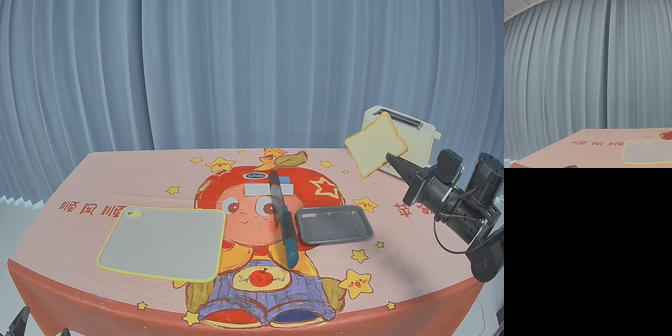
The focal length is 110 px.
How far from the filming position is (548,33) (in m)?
1.758

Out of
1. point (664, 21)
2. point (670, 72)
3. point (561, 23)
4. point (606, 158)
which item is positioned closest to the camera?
point (606, 158)

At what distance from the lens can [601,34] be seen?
1.436m

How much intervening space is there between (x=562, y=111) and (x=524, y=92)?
0.724 m

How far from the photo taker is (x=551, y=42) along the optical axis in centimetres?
168.7

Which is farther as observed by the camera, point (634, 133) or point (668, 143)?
point (634, 133)

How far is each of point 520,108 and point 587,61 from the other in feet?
3.848

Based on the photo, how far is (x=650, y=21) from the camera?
50.06 inches

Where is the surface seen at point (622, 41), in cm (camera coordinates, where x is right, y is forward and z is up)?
(38.8, 132.9, 53.0)

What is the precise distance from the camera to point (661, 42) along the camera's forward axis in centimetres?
116.1

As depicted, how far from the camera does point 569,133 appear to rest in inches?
51.03

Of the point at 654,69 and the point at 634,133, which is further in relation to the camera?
the point at 654,69

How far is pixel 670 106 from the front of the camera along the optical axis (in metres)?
0.982

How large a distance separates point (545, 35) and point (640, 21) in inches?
53.13

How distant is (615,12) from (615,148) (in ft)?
5.485

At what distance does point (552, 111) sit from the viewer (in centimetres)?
143.7

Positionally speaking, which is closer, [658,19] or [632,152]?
[632,152]

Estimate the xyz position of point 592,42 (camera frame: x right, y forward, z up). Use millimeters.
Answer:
(32, 1459, 521)

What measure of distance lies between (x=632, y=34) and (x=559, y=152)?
1.414m

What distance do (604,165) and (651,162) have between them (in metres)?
0.116

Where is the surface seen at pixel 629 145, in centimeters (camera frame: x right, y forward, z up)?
(13.2, 33.0, -20.9)

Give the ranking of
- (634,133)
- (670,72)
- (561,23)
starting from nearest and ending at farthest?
(634,133)
(670,72)
(561,23)

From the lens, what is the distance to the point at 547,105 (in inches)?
58.02
